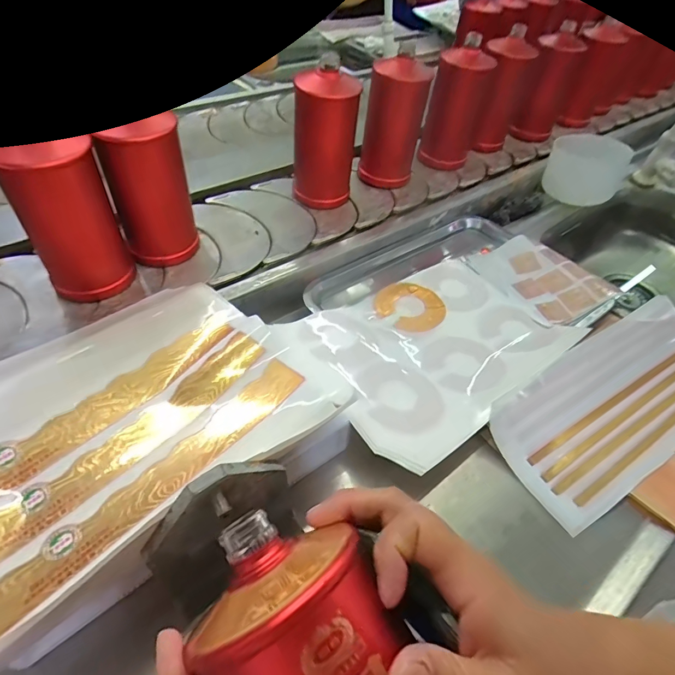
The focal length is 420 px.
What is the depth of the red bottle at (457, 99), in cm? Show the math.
Endpoints: (473, 46), (435, 169)
Actual size ≈ 22.4 cm
Apparent size = √((473 − 435)² + (169 − 46)²) = 129 px
Distance = focal length × actual size ÷ apparent size = 420 × 22.4 ÷ 129 = 72.9 cm
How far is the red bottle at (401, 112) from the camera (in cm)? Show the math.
Endpoints: (407, 51), (386, 189)
Actual size ≈ 22.0 cm
Apparent size = √((407 − 386)² + (189 − 51)²) = 140 px
Distance = focal length × actual size ÷ apparent size = 420 × 22.0 ÷ 140 = 66.0 cm
